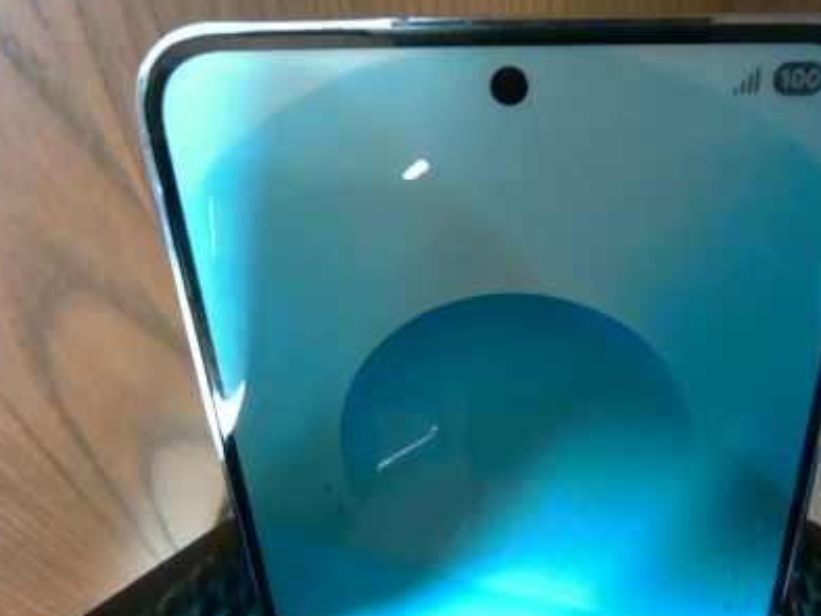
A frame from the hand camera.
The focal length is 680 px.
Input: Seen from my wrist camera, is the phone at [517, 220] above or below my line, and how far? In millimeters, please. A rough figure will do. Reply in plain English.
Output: Jog 51 millimetres up.
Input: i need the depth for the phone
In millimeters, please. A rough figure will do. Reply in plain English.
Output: About 69 millimetres.
